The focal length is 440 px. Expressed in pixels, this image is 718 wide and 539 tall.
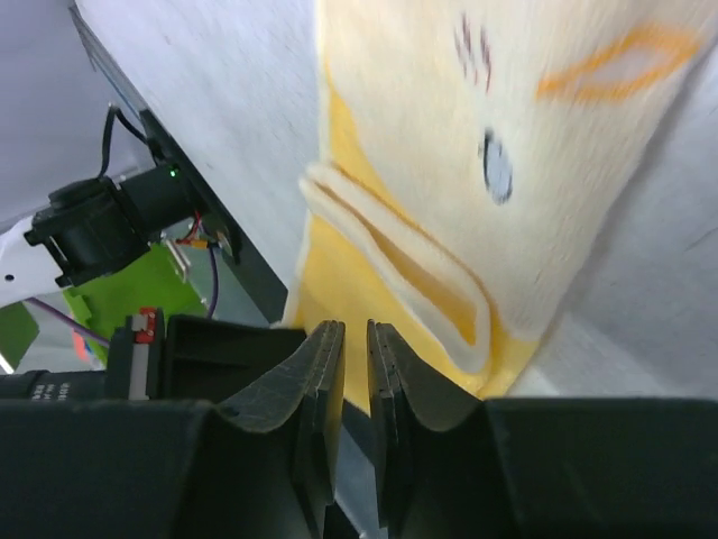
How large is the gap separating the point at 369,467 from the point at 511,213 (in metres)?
0.404

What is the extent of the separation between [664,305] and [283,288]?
31.6 cm

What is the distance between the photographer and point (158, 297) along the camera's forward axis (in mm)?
1198

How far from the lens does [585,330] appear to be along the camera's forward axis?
0.136m

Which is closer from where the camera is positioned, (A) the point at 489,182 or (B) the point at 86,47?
(A) the point at 489,182

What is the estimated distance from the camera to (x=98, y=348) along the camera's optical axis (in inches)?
44.65

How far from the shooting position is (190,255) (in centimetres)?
80.6

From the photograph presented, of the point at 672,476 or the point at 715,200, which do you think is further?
the point at 715,200

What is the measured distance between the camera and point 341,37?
0.152 metres

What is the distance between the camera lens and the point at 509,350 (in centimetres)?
16.3

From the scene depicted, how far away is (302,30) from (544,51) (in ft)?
0.367

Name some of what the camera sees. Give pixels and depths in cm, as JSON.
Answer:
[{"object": "printed towel", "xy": [505, 125], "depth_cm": 11.7}]

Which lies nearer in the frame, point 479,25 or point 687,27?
point 687,27

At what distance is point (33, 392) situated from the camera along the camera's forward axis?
0.194 metres

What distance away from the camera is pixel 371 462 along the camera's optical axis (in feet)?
1.450

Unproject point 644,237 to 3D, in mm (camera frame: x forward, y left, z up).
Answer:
(106, -70, 7)

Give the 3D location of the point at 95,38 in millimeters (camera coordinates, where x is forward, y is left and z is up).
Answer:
(525, 314, 276)

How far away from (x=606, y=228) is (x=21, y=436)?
0.122 metres
